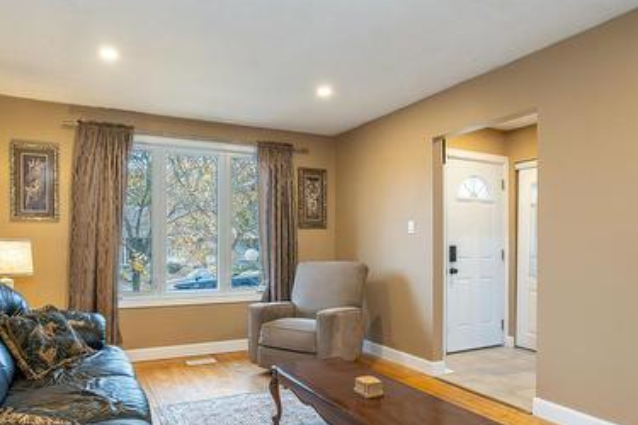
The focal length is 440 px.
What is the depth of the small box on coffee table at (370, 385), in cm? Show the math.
Opposite edges: (353, 388), (383, 388)
Actual size ≈ 14.5 cm
Size in pixels = 383 − 353 = 30 px
Distance = focal length × actual size / size in pixels = 440 × 14.5 / 30 = 212.7 cm
